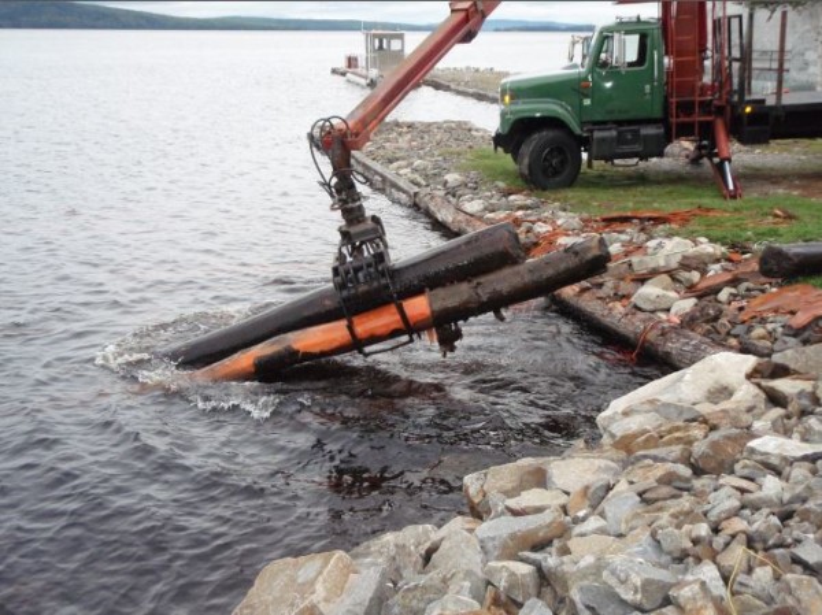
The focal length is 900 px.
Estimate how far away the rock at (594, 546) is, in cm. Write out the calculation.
Opposite edges: (567, 546), (622, 543)
Real span ≈ 34.8 cm
Apparent span = √((622 − 567)² + (546 − 543)²) = 55 px
Distance = focal length × real span / apparent span = 900 × 34.8 / 55 = 569.5 cm
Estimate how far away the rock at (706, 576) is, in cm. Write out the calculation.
Opposite edges: (690, 570), (726, 597)
Real span ≈ 25.0 cm
Apparent span = √((726 − 690)² + (597 − 570)²) = 45 px
Distance = focal length × real span / apparent span = 900 × 25.0 / 45 = 500.0 cm
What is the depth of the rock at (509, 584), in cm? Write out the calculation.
Opposite edges: (486, 579), (540, 579)
Real span ≈ 32.7 cm
Apparent span = 540 − 486 = 54 px
Distance = focal length × real span / apparent span = 900 × 32.7 / 54 = 545.0 cm
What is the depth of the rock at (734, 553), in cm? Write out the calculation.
Opposite edges: (739, 534), (739, 573)
Real span ≈ 22.3 cm
Apparent span = 573 − 534 = 39 px
Distance = focal length × real span / apparent span = 900 × 22.3 / 39 = 514.6 cm
